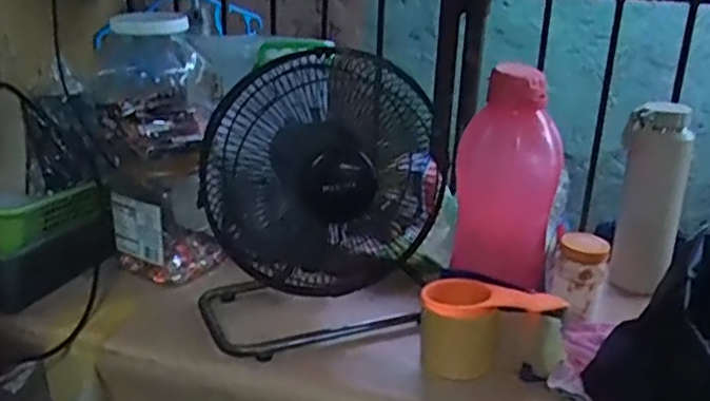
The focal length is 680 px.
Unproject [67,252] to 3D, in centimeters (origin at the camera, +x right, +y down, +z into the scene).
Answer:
(-36.6, 6.7, 86.6)

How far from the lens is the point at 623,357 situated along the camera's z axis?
2.089 ft

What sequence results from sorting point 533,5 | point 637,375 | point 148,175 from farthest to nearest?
point 533,5 > point 148,175 > point 637,375

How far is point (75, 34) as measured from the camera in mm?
1135

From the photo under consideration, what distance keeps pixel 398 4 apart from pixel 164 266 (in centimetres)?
180.1

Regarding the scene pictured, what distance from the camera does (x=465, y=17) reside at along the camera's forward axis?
1.04m

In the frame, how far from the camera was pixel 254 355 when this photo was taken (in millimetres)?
742

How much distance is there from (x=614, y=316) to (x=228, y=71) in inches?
24.27

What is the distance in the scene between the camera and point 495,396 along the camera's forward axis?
0.70 meters

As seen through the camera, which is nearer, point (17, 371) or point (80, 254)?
point (17, 371)

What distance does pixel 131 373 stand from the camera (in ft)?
2.48

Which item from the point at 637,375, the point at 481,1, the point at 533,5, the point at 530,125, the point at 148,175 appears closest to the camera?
the point at 637,375

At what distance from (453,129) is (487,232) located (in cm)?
28.8

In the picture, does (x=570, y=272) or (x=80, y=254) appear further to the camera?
(x=80, y=254)

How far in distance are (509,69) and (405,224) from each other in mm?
369

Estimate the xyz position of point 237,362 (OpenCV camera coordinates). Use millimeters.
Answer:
(-127, 175, 735)

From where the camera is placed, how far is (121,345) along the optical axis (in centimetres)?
77.6

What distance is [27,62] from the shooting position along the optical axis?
99.0 cm

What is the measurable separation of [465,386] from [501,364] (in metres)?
0.05

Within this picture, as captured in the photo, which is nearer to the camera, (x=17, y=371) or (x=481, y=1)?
(x=17, y=371)

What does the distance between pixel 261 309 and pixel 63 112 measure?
372mm

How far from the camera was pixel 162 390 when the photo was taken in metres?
0.75

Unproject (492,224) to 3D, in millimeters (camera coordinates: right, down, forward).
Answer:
(179, 31, 886)
